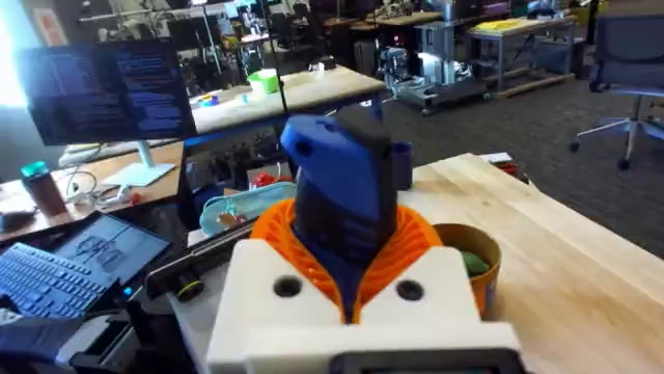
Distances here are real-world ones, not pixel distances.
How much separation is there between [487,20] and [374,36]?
121.1cm

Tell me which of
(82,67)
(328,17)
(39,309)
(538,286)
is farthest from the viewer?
(328,17)

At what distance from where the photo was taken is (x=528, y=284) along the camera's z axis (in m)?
0.613

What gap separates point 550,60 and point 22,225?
442.5 centimetres

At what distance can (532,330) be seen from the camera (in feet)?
1.759

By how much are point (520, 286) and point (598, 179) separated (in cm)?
206.4

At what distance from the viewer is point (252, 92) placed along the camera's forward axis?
244.8cm

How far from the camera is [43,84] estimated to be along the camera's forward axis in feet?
4.361

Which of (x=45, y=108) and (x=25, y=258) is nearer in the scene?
(x=25, y=258)

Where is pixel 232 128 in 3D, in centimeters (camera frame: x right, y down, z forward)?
(-53.8, -27.7, 197.4)

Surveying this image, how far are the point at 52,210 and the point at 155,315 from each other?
1.290 metres

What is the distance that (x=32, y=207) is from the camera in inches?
51.91

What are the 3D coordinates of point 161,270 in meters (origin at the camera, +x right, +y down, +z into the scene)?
(-0.130, 0.066, 0.283)

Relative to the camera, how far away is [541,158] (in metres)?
2.562

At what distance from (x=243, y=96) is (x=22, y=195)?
1.312 meters

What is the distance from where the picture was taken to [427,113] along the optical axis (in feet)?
11.795

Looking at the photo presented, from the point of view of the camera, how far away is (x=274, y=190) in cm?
87.0

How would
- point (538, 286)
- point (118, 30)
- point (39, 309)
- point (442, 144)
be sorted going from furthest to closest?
1. point (118, 30)
2. point (442, 144)
3. point (39, 309)
4. point (538, 286)

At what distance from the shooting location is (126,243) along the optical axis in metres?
0.863

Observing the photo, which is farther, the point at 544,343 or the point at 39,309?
the point at 39,309

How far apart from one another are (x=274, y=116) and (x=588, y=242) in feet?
5.372

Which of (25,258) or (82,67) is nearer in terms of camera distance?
(25,258)

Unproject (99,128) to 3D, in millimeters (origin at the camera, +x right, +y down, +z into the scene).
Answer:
(-875, -197, 1397)
